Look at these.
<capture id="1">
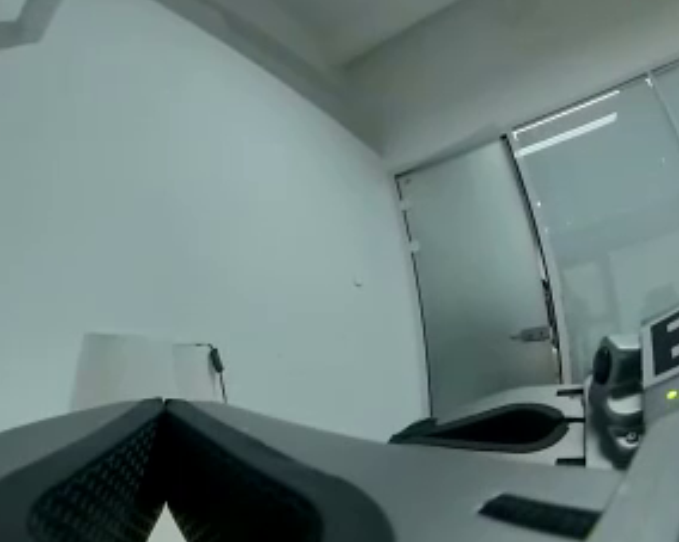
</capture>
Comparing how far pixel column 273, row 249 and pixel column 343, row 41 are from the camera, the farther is pixel column 343, row 41.
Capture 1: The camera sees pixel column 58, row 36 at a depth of 2.4 ft.
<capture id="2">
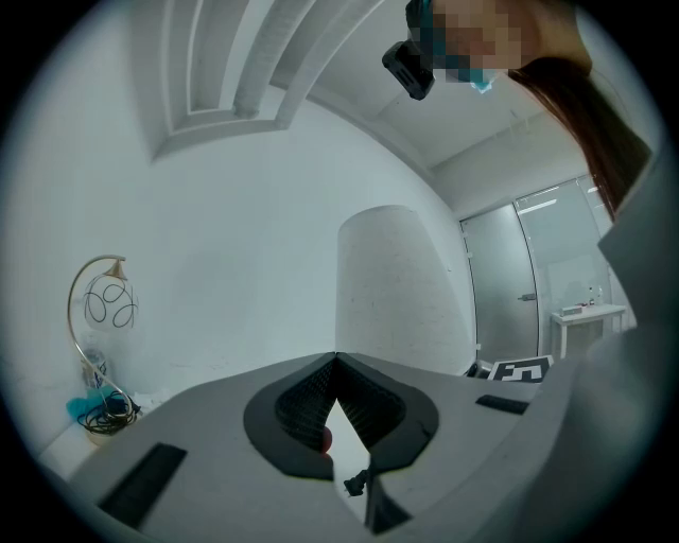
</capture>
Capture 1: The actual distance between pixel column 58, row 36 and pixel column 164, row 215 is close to 2.3 ft.
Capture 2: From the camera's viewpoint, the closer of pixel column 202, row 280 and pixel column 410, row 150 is pixel column 202, row 280.
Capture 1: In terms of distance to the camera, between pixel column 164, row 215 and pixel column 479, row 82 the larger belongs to pixel column 479, row 82.
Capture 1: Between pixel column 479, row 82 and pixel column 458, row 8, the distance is 2.3 ft.
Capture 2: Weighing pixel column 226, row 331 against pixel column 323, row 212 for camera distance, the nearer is pixel column 226, row 331.
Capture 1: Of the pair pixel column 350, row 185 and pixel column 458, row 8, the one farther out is pixel column 458, row 8.
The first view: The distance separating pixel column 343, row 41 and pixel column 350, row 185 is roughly 4.9 ft.
